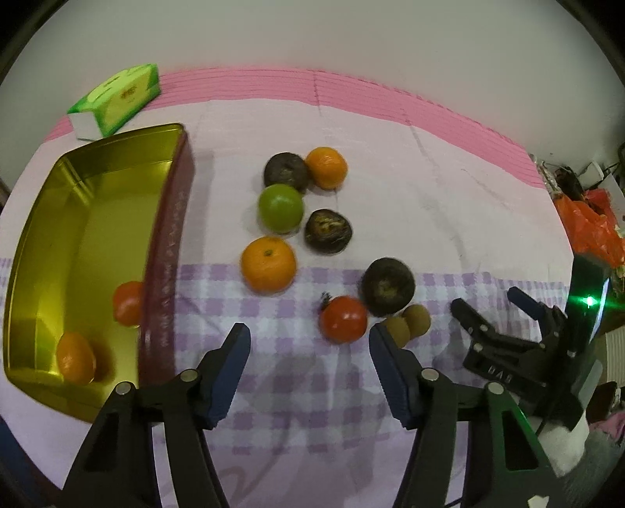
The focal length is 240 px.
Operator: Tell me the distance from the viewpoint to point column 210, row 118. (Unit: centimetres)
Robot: 24.0 cm.
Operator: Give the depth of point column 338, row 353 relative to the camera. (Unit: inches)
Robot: 6.4 in.
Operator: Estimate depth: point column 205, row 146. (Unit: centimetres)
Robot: 21.9 cm.
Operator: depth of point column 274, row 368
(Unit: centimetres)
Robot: 15.0 cm.
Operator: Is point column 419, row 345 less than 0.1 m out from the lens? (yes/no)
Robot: No.
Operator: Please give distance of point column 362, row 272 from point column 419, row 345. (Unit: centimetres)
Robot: 7.7 cm.
